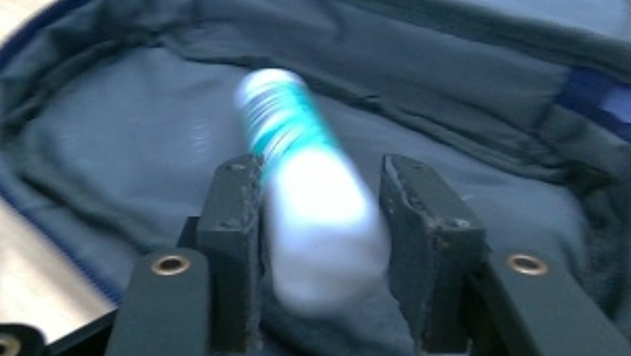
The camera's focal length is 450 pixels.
Could you figure out which of the point at (434, 150) and the point at (440, 234) is farther away?
1: the point at (434, 150) 2: the point at (440, 234)
-> 1
Could you estimate how far the point at (5, 15) is from the camera?
1: 12.5 centimetres 2: 6.6 centimetres 3: 3.5 centimetres 4: 23.6 centimetres
-> 4
How far is the point at (438, 286) from where the picture was taken?
1: 4.0 centimetres 2: 7.7 centimetres
-> 2
At what distance from the camera does the point at (221, 269) appear?
1: 26.5 centimetres 2: 7.5 centimetres 3: 14.1 centimetres 4: 4.0 centimetres
-> 2
The point at (434, 150) is how far from the point at (5, 15)?
1: 24.0 centimetres 2: 15.7 centimetres 3: 36.7 centimetres 4: 10.3 centimetres
-> 1
How much is the distance from the point at (609, 15) to the point at (80, 146)?
1: 38.5 centimetres 2: 19.8 centimetres
-> 2
What's the z-distance of the point at (80, 146) from the camera?
1: 16.7 centimetres 2: 11.0 centimetres
-> 1
Guess how far the point at (609, 15) is from the lens.
1: 9.9 centimetres 2: 26.7 centimetres 3: 16.3 centimetres 4: 43.8 centimetres
-> 3
